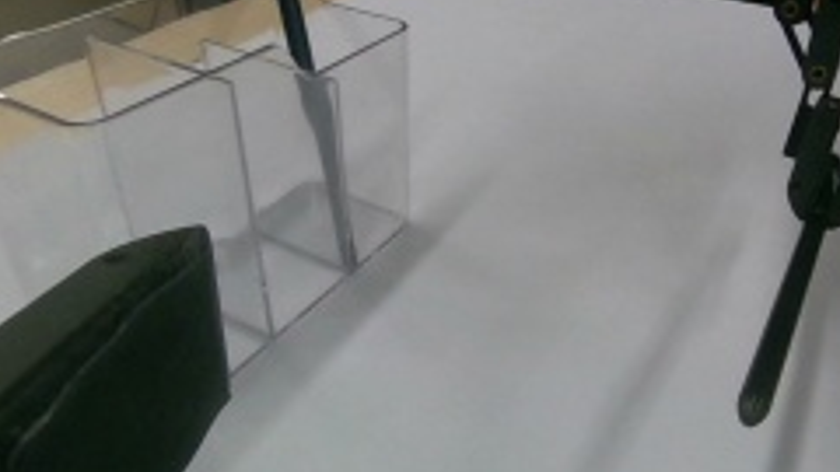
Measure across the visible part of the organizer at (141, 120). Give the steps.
Real span ≈ 12.9 cm
Opposite edges: (4, 239), (405, 112)
Span in pixels = √((405 − 4)² + (239 − 112)²) = 421 px
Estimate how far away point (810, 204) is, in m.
0.245
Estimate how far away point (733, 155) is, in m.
0.376
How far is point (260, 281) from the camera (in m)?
0.235
